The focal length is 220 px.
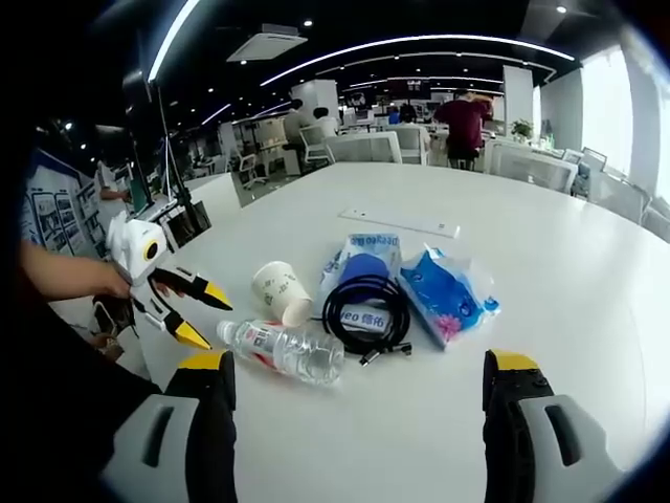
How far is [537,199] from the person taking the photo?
25.09 inches

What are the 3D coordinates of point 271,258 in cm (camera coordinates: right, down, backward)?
(-18.6, 1.0, -48.8)

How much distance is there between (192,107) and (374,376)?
6.654 metres

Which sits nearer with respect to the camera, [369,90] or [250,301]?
[250,301]

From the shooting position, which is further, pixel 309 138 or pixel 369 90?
pixel 369 90

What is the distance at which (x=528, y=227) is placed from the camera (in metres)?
0.480

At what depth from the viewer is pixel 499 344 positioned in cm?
24.8

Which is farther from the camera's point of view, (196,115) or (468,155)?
(196,115)

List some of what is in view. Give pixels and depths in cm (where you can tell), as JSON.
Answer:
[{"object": "coiled black cable", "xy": [366, 308]}, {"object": "soft blue tissue pack", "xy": [450, 298], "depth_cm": 27.0}, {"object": "blue packet", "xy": [361, 267], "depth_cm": 39.3}]

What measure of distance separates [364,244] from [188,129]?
635.8 centimetres

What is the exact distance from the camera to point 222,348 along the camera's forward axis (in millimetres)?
291

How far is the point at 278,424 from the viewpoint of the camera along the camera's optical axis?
0.197m

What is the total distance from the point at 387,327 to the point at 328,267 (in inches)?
7.22

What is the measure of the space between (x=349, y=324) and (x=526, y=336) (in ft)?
0.901

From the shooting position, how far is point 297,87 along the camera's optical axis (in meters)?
4.094

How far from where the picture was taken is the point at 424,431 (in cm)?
17.8

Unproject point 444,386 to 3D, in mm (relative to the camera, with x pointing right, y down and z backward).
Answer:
(113, 163, -220)

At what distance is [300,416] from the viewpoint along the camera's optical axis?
0.208 meters
